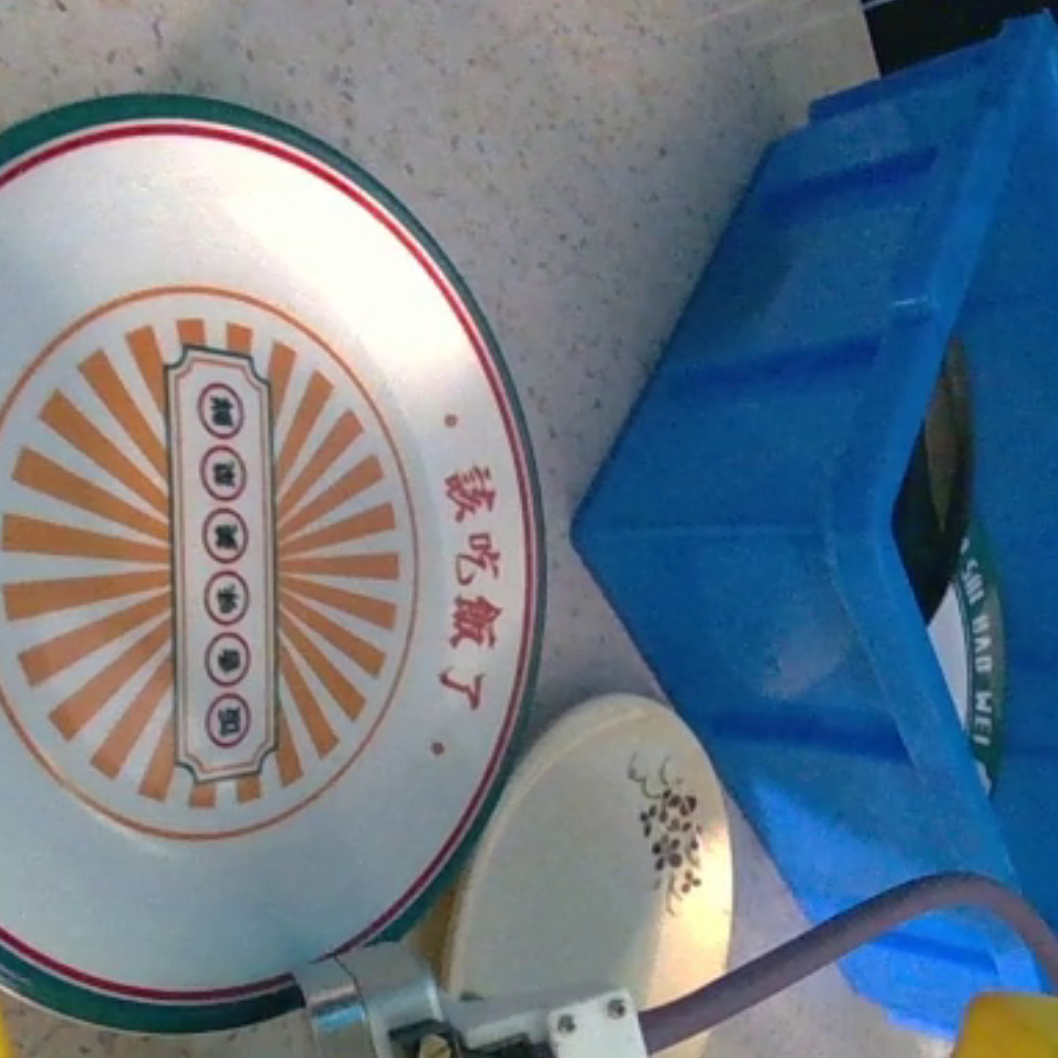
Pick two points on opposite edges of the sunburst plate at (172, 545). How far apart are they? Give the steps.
Real span ≈ 16.9 cm
Edges: (158, 98), (158, 1028)
Span in the image = 1028 - 98 = 930 px
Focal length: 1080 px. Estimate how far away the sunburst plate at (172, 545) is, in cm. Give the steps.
Depth = focal length × real span / span in the image = 1080 × 16.9 / 930 = 19.6 cm
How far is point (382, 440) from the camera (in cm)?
25.4
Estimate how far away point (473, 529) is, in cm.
27.3
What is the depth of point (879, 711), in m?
0.310
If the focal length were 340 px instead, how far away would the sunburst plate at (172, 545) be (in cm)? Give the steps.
Depth = focal length × real span / span in the image = 340 × 16.9 / 930 = 6.2 cm
